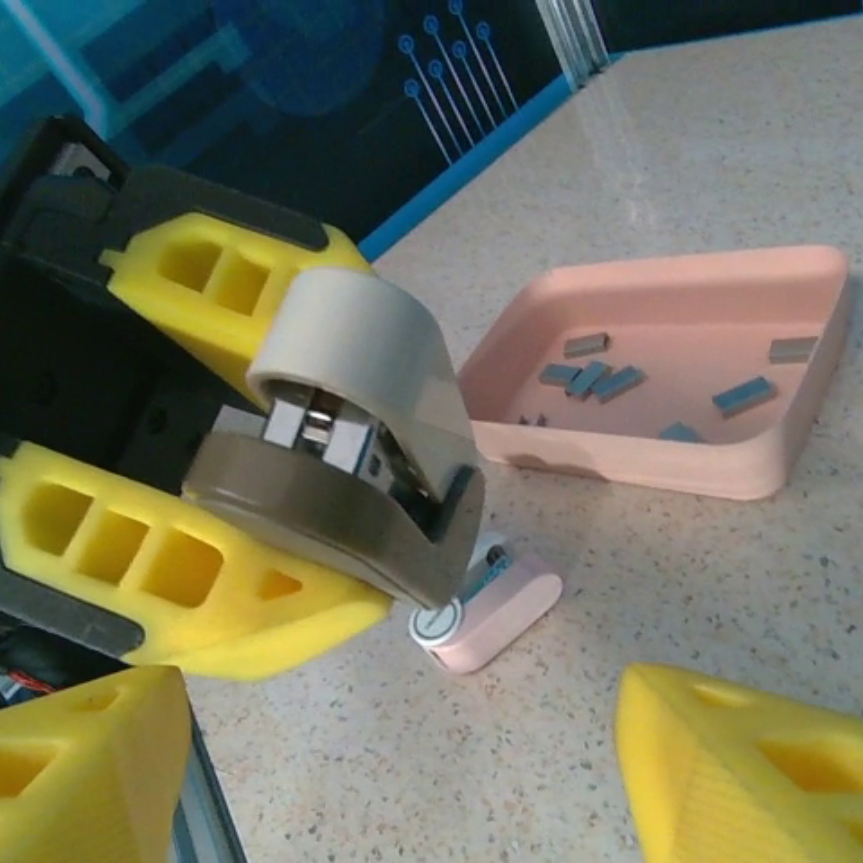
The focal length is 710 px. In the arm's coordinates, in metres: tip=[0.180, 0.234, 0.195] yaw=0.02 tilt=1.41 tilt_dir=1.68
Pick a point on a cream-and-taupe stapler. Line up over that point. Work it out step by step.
Cream-and-taupe stapler: at (351, 369)
Going straight down, the gripper lands: below the image
Offset right in the image ≈ 0.014 m
Offset up in the image ≈ 0.018 m
Image right, in the arm's axes = (cos(yaw), sin(yaw)) = (cos(0.02), sin(0.02)) = (1.000, 0.020)
Image up, in the arm's axes = (-sin(yaw), cos(yaw)) = (-0.020, 1.000)
Move = offset right · image right + offset up · image up = 0.014 · (1.000, 0.020) + 0.018 · (-0.020, 1.000) = (0.014, 0.018) m
Target = tip + move = (0.180, 0.234) + (0.014, 0.018) = (0.194, 0.252) m
Length of the move = √(0.014² + 0.018²) = 0.023 m
Lined up to begin with (within 0.02 m)? 0.023 ≥ 0.02, so no
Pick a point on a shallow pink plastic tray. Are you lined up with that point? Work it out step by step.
Shallow pink plastic tray: at (791, 448)
Going straight down, the gripper lands: below the image
Offset right in the image ≈ 0.098 m
Offset up in the image ≈ 0.174 m
Image right, in the arm's axes = (cos(yaw), sin(yaw)) = (cos(0.02), sin(0.02)) = (1.000, 0.020)
Image up, in the arm's axes = (-sin(yaw), cos(yaw)) = (-0.020, 1.000)
Move = offset right · image right + offset up · image up = 0.098 · (1.000, 0.020) + 0.174 · (-0.020, 1.000) = (0.095, 0.176) m
Target = tip + move = (0.180, 0.234) + (0.095, 0.176) = (0.275, 0.410) m
Length of the move = √(0.095² + 0.176²) = 0.200 m
Lined up (within 0.02 m)? 0.200 ≥ 0.02, so no
